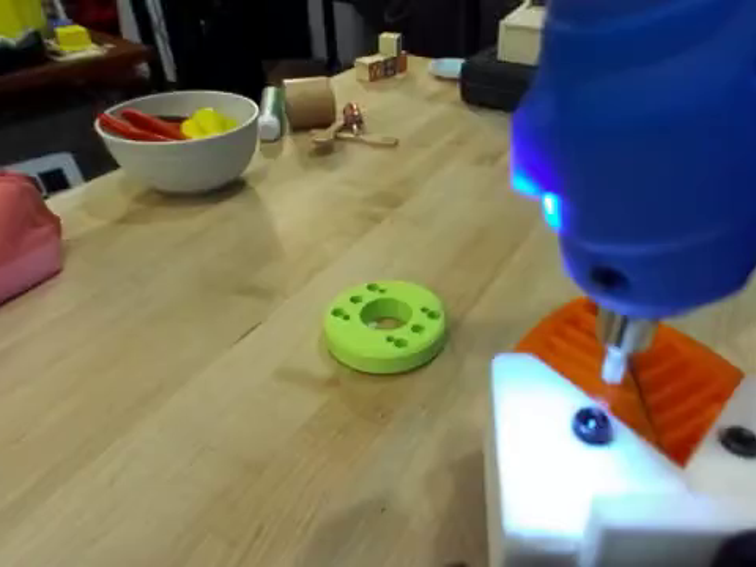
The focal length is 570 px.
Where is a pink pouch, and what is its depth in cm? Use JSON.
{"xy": [3, 244], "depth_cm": 43.4}
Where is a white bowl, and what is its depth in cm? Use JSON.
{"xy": [178, 148], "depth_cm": 52.6}
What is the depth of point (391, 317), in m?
0.44
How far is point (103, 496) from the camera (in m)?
0.31
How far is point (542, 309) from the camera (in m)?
0.46
